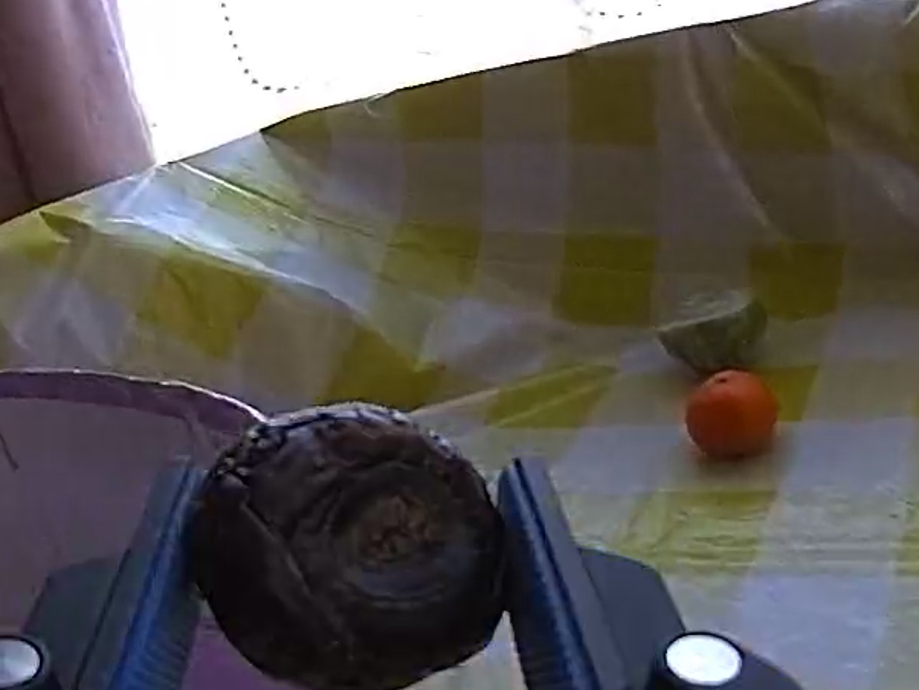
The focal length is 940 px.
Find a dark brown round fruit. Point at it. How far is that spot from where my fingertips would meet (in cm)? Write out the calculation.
Where the fingertips would meet: pixel (366, 515), depth ≈ 12.9 cm
Dark brown round fruit: pixel (341, 541), depth ≈ 10.6 cm
Ahead = object depth - fingertip depth = 10.6 - 12.9 = -2.3 cm
Right of the fingertips ≈ -0.3 cm
Down from the fingertips ≈ -0.3 cm
Total distance = √(ahead² + right² + down²) = √((-2.3)² + (-0.3)² + (-0.3)²) = 2.3 cm
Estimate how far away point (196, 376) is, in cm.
52.1
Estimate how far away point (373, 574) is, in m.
0.105
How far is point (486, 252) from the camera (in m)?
0.607
